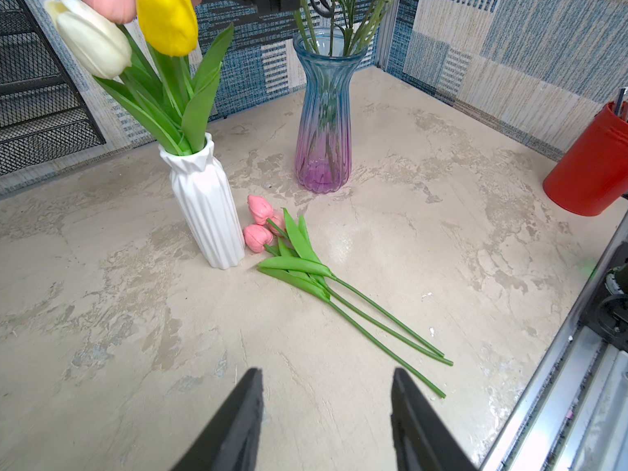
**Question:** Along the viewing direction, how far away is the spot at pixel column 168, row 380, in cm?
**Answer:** Approximately 32.6 cm.

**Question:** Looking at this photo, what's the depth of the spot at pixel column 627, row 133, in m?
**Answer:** Approximately 0.382 m.

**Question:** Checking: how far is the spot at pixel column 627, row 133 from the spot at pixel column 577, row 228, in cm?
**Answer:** Approximately 15.6 cm.

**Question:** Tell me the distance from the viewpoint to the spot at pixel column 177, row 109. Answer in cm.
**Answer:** Approximately 23.4 cm.

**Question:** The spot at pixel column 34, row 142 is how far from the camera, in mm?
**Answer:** Approximately 474 mm.

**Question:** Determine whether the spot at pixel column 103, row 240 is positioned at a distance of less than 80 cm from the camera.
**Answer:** Yes.

